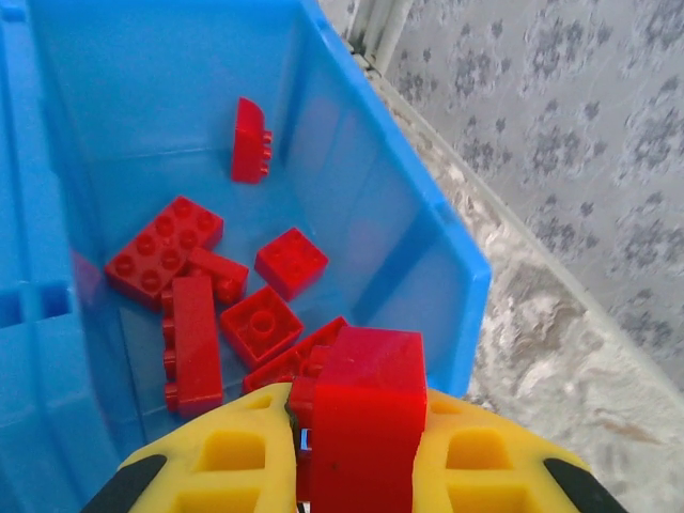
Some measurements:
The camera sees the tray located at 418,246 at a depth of 19.0 cm.
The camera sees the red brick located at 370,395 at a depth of 6.3 cm.
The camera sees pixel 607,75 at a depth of 32.7 cm.
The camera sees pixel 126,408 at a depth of 18.5 cm.
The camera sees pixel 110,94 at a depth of 23.9 cm.
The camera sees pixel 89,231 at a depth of 19.5 cm.
